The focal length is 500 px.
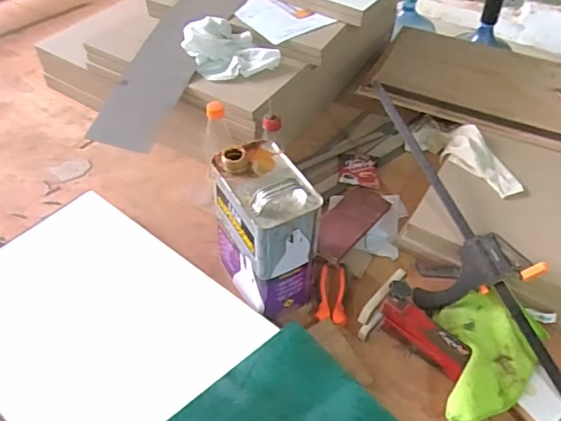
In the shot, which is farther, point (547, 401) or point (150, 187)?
point (150, 187)

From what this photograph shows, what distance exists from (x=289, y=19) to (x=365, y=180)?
1.210 feet

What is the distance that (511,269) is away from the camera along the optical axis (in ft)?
2.570

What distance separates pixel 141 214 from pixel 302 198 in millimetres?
398

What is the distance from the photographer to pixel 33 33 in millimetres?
1382

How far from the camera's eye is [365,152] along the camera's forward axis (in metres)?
1.108

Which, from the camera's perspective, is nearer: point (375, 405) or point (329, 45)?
point (375, 405)

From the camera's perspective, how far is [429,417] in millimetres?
720

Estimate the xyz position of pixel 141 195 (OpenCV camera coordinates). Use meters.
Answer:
(-0.276, -0.030, 0.992)

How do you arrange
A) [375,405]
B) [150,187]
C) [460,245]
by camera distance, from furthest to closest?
[150,187], [460,245], [375,405]

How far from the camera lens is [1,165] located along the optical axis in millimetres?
1034

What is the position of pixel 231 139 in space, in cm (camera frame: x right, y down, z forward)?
(-9.3, -13.4, 95.0)

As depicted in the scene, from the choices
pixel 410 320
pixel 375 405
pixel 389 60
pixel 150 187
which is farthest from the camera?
pixel 389 60

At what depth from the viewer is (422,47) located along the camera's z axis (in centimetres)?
122.5

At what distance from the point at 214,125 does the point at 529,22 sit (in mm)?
2241

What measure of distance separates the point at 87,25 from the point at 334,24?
544mm

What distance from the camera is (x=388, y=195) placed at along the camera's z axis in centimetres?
101.7

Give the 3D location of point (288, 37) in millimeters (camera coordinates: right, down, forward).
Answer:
(15, -342, 992)

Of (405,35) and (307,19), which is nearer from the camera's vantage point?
(307,19)

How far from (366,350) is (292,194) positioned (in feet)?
0.922

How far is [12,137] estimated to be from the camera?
1084mm

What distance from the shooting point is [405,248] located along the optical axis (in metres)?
0.920

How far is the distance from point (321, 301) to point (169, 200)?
37.1cm
